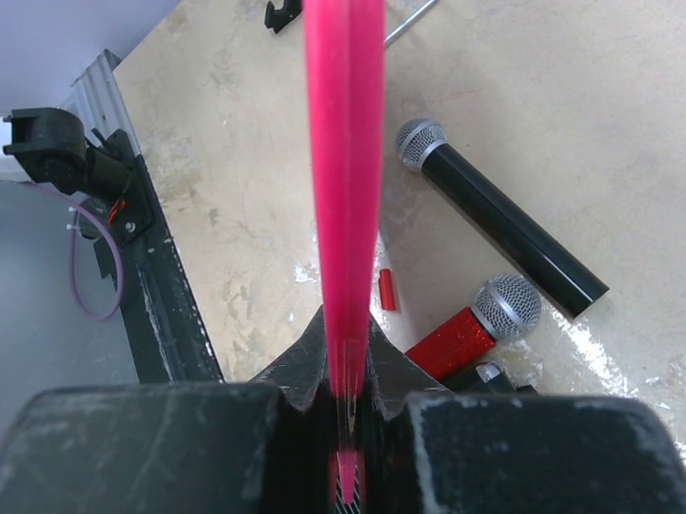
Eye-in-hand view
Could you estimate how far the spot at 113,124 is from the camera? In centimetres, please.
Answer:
67.7 centimetres
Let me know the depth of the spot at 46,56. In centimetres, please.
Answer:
70.1 centimetres
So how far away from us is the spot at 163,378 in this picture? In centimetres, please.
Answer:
50.5 centimetres
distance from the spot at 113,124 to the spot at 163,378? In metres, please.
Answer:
0.434 metres
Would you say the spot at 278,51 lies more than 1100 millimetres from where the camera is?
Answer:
no
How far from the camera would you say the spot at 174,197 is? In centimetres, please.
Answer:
57.9 centimetres
